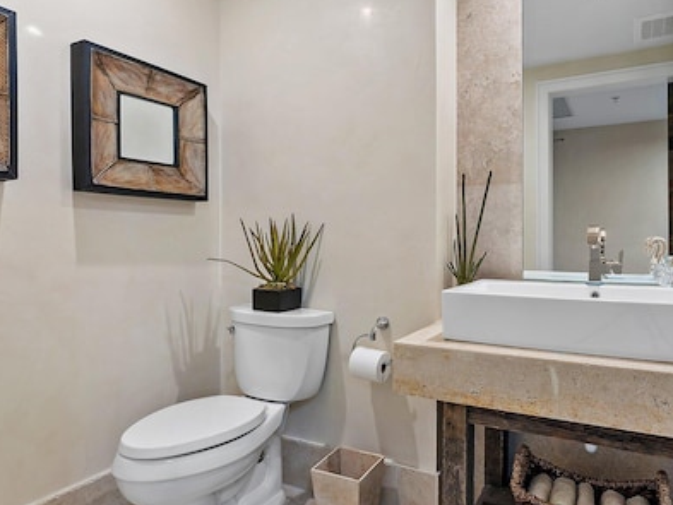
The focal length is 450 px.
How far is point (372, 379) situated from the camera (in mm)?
1650

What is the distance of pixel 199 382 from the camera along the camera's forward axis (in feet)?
7.14

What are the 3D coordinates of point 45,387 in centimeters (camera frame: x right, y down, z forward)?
(-96, 45, 169)

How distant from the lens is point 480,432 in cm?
170

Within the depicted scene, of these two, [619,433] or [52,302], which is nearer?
[619,433]

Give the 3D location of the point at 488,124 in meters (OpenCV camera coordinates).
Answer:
(0.63, -0.52, 1.75)

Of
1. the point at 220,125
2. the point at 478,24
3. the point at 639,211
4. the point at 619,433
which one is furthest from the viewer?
the point at 220,125

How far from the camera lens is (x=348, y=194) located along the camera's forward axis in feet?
6.12

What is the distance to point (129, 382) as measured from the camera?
1916 millimetres

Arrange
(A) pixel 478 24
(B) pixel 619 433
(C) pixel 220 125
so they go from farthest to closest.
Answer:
(C) pixel 220 125, (A) pixel 478 24, (B) pixel 619 433

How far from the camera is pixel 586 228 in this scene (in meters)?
1.58

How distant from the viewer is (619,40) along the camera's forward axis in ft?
5.00

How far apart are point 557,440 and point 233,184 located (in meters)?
1.76

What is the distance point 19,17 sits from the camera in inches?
63.1

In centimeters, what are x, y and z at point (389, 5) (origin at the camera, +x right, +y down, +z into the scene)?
(22, -98, 175)

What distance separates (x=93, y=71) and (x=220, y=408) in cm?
128

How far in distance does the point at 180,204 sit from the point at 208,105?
492mm

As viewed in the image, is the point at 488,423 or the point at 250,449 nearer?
the point at 488,423

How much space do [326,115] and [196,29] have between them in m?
0.76

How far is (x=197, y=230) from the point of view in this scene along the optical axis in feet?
7.11

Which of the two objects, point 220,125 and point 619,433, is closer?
point 619,433

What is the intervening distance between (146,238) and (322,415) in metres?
1.03

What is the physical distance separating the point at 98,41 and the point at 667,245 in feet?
7.16
